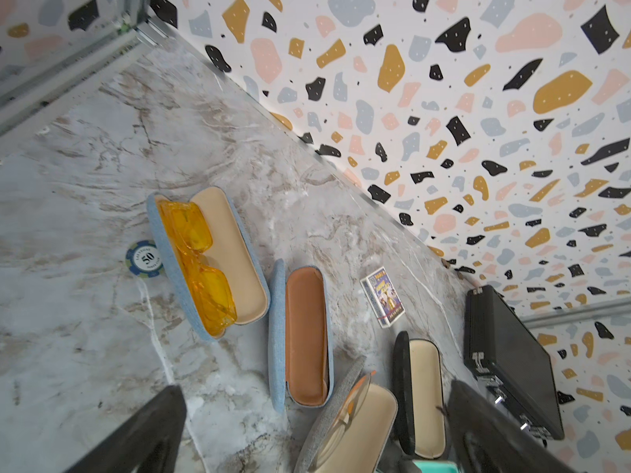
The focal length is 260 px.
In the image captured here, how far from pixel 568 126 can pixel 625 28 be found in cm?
12.3

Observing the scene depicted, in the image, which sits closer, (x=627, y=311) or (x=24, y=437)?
(x=24, y=437)

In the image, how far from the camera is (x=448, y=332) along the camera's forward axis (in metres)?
0.568

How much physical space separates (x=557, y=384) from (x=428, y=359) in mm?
597

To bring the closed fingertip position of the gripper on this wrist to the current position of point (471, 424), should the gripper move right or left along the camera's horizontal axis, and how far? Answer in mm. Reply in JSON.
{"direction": "right", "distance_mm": 45}

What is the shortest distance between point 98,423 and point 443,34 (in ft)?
1.872

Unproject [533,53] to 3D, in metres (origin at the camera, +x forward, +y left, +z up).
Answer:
(0.374, -0.300, 0.236)

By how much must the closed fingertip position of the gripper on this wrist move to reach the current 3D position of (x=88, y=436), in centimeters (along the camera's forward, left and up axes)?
(11.6, 18.3, -9.8)

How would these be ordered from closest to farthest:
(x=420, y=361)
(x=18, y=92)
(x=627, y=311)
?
(x=18, y=92), (x=420, y=361), (x=627, y=311)

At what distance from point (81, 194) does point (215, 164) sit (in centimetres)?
15.6

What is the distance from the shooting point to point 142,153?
0.325 meters

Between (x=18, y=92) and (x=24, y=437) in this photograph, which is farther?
(x=18, y=92)

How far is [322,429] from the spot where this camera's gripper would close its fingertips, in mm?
242

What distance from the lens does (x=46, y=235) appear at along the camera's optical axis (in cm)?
24.3

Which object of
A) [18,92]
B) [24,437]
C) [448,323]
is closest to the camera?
[24,437]

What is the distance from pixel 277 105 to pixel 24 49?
326 mm

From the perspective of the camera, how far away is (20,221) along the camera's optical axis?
0.237 m

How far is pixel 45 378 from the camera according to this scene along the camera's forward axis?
0.208 m

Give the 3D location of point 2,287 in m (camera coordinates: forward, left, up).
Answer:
(0.214, 0.254, -0.038)

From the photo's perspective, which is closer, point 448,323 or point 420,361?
point 420,361

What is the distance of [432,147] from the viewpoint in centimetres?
50.4

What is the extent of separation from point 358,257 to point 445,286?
288 mm

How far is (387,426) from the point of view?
34.1 centimetres

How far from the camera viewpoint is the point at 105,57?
1.167 ft

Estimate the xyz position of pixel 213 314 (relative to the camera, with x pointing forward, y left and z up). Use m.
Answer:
(0.283, 0.110, -0.079)

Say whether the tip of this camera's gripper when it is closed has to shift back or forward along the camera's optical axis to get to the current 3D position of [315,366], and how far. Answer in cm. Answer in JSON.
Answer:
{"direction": "forward", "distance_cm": 21.2}

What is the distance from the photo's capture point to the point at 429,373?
1.378ft
